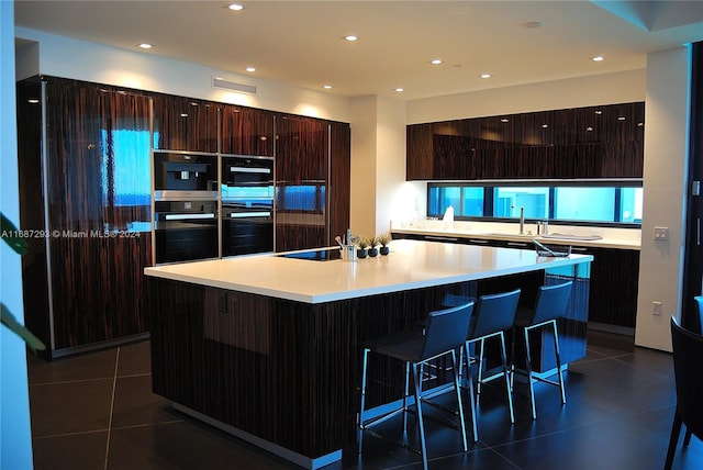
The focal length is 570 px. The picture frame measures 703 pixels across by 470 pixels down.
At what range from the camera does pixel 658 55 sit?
511 centimetres

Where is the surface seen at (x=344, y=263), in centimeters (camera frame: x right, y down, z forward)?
(-5, 19, 389)

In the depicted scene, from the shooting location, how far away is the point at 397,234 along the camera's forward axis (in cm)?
769

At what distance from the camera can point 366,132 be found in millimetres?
7492

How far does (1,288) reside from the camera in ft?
7.32

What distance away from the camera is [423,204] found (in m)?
8.20

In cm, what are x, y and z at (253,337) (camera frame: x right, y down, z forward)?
(-53, 56, 307)

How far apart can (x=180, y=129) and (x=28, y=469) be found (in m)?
3.82

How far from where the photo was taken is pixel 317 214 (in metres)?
7.24

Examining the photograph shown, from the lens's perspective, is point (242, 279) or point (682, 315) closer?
point (242, 279)

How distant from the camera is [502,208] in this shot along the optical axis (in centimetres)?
745

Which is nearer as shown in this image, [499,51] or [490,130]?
[499,51]

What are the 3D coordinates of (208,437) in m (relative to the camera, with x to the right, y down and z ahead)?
(-0.83, 1.18, 3.29)

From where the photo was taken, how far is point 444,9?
3965 millimetres

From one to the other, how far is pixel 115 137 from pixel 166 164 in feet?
1.77

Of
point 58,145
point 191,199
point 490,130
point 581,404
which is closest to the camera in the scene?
point 581,404

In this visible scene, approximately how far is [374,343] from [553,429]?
1.29 metres

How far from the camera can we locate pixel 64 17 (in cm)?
426

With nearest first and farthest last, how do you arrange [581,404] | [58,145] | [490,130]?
[581,404] → [58,145] → [490,130]

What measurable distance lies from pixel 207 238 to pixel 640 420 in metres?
4.22

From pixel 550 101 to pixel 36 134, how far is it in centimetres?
526

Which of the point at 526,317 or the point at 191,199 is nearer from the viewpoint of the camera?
the point at 526,317

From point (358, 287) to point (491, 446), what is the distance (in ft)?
4.09
